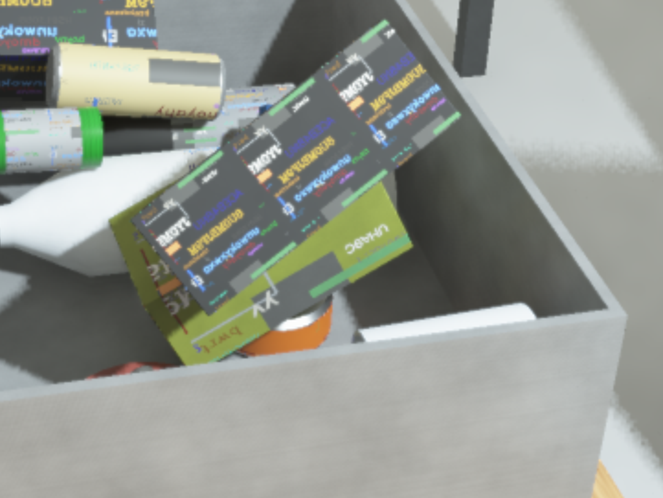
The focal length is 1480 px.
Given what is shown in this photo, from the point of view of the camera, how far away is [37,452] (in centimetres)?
78.5

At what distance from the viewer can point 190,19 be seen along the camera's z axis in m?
1.325

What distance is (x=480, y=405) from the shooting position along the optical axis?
854mm

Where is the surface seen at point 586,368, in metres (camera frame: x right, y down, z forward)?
(0.149, 0.069, 0.860)

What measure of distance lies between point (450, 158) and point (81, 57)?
292mm

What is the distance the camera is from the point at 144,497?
32.43 inches

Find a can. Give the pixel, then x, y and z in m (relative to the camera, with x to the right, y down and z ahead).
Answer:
[136, 81], at (-0.150, -0.128, 1.132)

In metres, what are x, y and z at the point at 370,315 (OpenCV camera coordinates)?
(0.029, 0.049, 1.107)

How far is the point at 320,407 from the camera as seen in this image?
82.1 cm

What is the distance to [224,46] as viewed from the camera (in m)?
1.351

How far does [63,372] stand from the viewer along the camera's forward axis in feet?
3.402

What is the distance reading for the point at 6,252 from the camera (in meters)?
1.148
